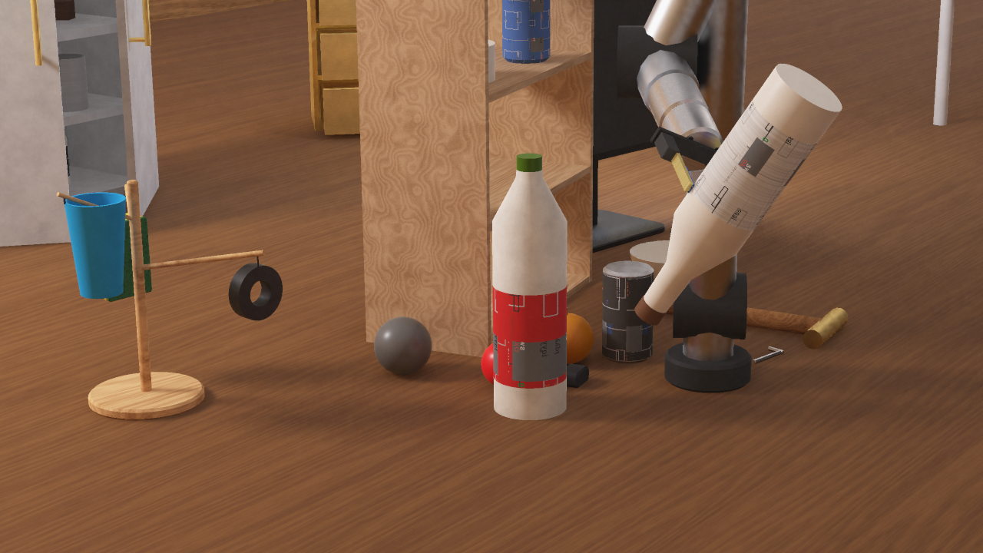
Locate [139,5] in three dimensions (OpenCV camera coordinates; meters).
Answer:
(-0.611, -0.470, 3.069)

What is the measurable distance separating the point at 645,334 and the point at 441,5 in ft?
1.625

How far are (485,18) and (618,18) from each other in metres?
0.704

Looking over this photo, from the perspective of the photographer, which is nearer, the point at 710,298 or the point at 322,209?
the point at 710,298

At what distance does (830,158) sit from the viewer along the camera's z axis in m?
3.449

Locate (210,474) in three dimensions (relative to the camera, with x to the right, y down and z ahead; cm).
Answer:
(-31.0, 21.8, 195.1)

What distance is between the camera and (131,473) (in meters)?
1.955

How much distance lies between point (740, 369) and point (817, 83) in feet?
1.781

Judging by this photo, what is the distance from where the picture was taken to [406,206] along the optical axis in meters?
2.310

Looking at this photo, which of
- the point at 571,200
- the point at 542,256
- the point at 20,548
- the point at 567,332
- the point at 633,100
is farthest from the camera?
the point at 633,100

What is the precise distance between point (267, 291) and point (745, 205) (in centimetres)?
64.4

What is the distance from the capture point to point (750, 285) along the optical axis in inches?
103.48

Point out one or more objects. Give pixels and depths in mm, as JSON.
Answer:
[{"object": "cup", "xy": [98, 243], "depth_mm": 2039}, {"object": "bottle", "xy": [529, 298], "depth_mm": 2059}]

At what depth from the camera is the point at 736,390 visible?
2193 millimetres

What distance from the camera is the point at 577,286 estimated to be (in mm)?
2604

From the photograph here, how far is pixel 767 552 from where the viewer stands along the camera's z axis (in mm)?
1746

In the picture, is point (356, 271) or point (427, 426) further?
point (356, 271)

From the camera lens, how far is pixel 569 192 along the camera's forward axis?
8.618 ft
